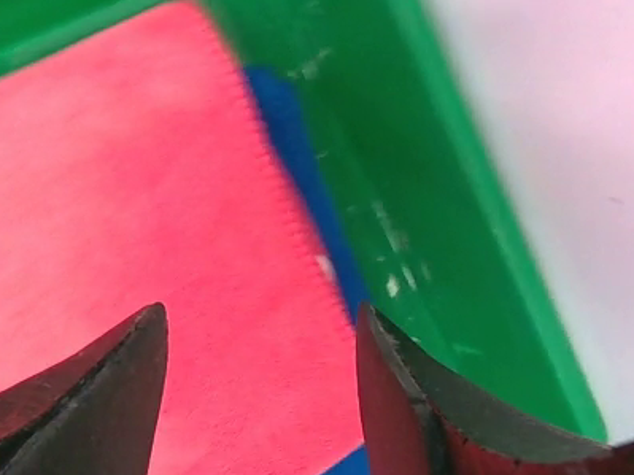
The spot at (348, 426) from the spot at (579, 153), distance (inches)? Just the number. 4.4
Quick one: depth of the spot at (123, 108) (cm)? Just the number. 18.5
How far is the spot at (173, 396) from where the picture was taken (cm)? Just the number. 19.0
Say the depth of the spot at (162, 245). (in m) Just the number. 0.189
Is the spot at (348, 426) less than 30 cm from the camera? yes
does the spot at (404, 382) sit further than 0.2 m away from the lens no
